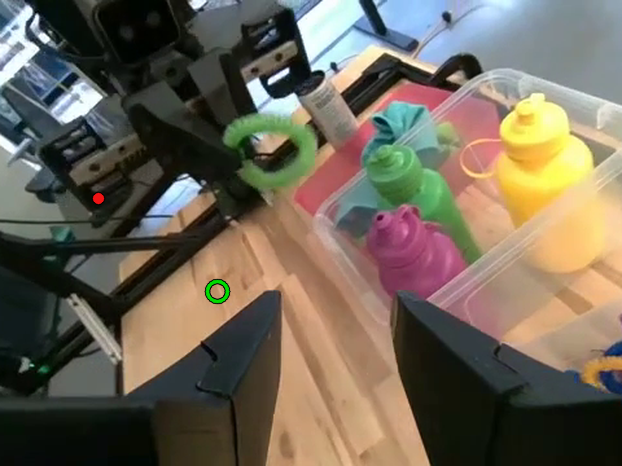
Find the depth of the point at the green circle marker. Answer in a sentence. Its depth is about 723 mm.
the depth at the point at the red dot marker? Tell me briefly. Estimated at 271 mm.
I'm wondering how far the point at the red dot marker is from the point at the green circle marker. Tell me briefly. Approximately 469 mm.
